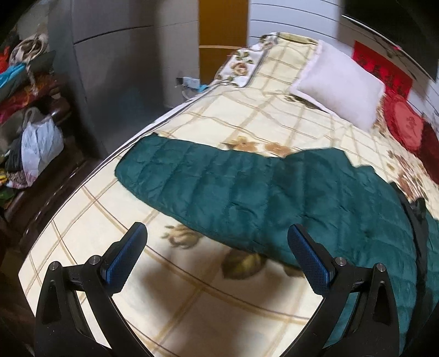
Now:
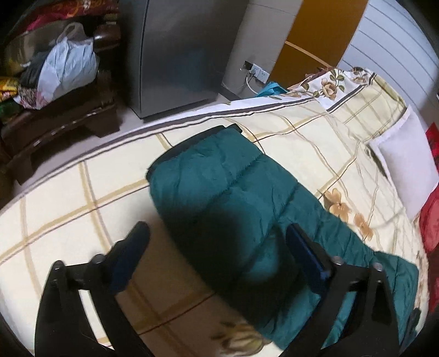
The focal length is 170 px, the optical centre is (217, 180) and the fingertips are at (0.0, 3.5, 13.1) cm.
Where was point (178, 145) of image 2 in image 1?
[125, 155]
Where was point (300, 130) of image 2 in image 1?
[203, 113]
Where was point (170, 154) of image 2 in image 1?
[122, 159]
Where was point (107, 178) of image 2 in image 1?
[97, 185]
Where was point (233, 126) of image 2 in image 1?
[152, 133]
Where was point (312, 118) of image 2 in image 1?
[212, 101]
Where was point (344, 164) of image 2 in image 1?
[247, 118]
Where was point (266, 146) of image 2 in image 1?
[176, 135]
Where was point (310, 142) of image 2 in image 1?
[211, 118]
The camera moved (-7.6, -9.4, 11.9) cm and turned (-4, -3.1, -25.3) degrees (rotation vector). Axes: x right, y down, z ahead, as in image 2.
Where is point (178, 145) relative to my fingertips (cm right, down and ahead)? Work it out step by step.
Match in image 1: (125, 155)
Lens distortion: too large to triangulate
Depth by eye ≈ 14.9 cm
Right of the camera = (x - centre x) × depth / focal length = (178 - 217) × 14.9 / 170 = -3.4 cm
Down from the camera = (y - centre y) × depth / focal length = (145 - 180) × 14.9 / 170 = -3.1 cm
From the fingertips = (right, down, depth) - fingertips = (-3.4, -3.1, 14.9) - (0.0, 3.5, 13.1) = (-3.4, -6.6, 1.8) cm
Between the fingers? no
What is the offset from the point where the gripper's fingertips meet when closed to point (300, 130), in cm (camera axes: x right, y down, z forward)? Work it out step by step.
Match in image 1: (203, 113)
Lens distortion: too large to triangulate
Depth by eye ≈ 24.8 cm
Right of the camera ≈ 13.7 cm
Down from the camera ≈ -8.3 cm
From the fingertips = (right, down, depth) - fingertips = (13.7, -8.3, 24.8) - (0.0, 3.5, 13.1) = (13.7, -11.8, 11.7) cm
Between the fingers? no
